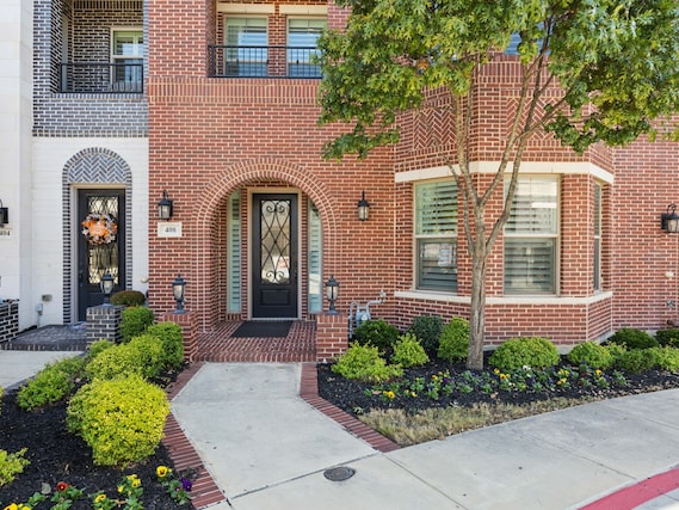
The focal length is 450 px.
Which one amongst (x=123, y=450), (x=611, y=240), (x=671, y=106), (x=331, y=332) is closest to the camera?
(x=123, y=450)

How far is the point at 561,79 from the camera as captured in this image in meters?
4.82

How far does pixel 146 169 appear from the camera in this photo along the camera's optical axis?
8.88m

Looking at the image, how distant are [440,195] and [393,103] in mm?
2670

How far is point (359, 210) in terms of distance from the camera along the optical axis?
8.30 metres

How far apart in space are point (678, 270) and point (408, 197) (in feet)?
17.6

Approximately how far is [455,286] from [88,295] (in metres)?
7.32

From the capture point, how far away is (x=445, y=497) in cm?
319

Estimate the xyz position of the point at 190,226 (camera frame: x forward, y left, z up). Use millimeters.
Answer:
(8346, 2745, 527)

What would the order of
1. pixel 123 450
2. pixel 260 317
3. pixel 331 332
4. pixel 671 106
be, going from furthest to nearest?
pixel 260 317 → pixel 331 332 → pixel 671 106 → pixel 123 450

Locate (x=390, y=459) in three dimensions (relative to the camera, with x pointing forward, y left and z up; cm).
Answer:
(376, -43, -170)

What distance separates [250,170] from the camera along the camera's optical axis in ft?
27.4

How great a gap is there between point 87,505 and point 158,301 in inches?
221

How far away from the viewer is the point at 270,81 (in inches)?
328

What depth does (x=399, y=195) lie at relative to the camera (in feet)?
27.4

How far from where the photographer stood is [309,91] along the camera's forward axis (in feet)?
27.3

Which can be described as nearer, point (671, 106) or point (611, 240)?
point (671, 106)

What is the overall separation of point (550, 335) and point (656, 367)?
143cm

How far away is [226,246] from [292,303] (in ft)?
6.15

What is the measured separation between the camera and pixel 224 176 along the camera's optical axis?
8.34 m

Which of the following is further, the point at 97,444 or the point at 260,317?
the point at 260,317

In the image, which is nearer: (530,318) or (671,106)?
(671,106)

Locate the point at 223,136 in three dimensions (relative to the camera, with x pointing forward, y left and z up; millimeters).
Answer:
(8327, 2126, 2169)
